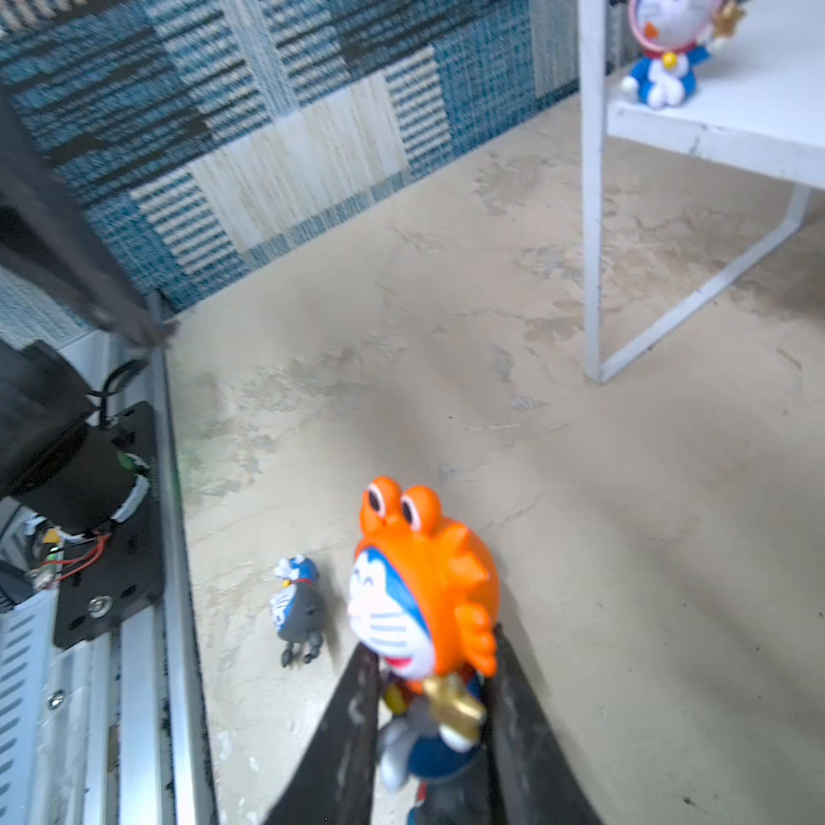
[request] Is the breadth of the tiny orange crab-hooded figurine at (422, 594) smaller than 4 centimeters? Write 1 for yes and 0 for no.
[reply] 1
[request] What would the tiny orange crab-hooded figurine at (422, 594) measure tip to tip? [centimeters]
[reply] 4.9 centimeters
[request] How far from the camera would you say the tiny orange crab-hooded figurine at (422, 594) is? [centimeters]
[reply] 7.6 centimeters
